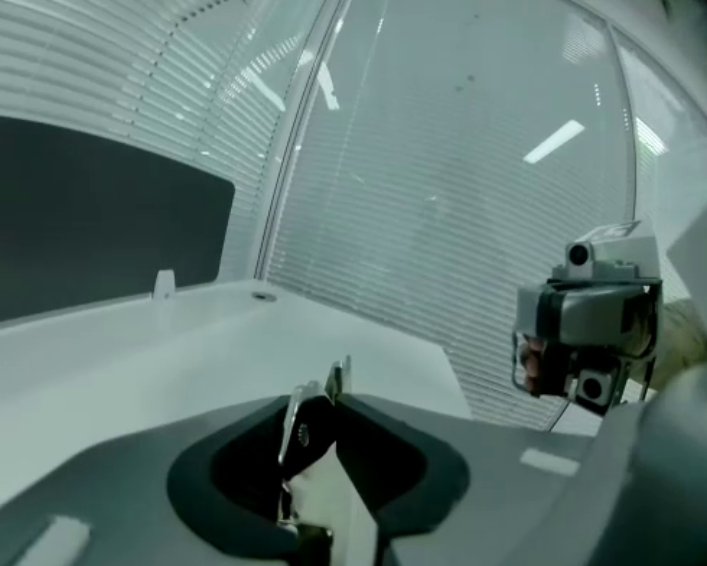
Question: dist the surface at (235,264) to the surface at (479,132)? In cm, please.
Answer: 84.9 cm

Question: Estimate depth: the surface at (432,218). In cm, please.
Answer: 60.7 cm

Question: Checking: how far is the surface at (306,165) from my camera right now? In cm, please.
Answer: 66.3 cm

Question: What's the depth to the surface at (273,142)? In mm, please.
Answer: 606 mm

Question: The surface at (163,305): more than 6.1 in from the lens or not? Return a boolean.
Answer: True

